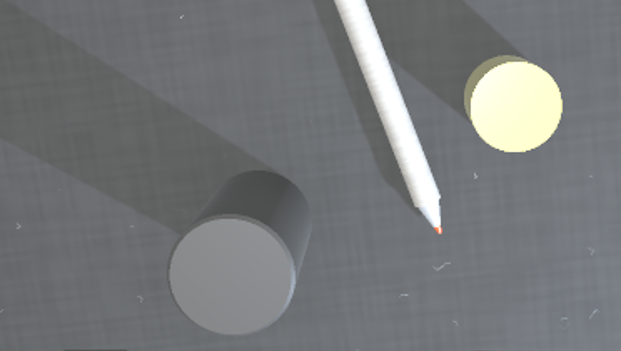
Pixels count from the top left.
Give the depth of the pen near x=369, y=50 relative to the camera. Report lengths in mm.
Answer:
Around 250 mm
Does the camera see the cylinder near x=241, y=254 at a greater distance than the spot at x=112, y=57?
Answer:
No
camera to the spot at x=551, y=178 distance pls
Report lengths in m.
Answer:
Around 0.263 m
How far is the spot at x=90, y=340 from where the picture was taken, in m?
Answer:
Around 0.292 m
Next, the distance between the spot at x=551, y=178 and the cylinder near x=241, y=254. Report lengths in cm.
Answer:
Around 10.9 cm
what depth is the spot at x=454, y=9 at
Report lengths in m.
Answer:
Around 0.253 m
